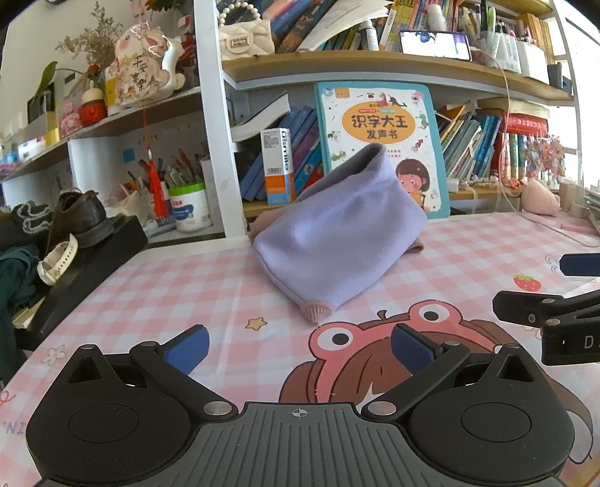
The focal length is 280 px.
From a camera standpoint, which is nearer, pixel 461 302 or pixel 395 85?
pixel 461 302

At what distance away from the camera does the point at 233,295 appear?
310 millimetres

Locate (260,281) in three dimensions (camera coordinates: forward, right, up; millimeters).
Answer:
(333, -48, -27)

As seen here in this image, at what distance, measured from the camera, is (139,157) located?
721mm

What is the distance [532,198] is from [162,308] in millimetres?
727

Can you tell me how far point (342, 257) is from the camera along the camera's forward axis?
307 millimetres

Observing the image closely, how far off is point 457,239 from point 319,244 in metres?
0.23

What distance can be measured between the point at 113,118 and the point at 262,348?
1.991 ft

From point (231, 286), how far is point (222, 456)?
294mm

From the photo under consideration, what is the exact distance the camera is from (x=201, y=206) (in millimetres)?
557

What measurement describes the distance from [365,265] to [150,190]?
1.954 feet

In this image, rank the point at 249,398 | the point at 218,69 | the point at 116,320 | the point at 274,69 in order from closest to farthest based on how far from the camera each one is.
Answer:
the point at 249,398
the point at 116,320
the point at 218,69
the point at 274,69

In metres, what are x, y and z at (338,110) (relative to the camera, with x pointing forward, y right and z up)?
(0.473, 0.071, 0.278)

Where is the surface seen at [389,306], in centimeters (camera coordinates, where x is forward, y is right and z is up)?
(25.7, 8.5, -4.6)

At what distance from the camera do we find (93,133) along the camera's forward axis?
0.52m

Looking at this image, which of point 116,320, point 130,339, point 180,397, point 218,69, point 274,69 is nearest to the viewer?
point 180,397

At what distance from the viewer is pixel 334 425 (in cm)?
5.3

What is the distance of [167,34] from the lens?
419 mm

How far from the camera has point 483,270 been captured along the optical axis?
0.29 m

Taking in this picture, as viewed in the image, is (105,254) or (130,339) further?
(105,254)

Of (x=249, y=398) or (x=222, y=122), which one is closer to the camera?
(x=249, y=398)

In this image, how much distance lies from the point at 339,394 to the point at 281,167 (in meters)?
0.42

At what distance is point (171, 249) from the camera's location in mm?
487
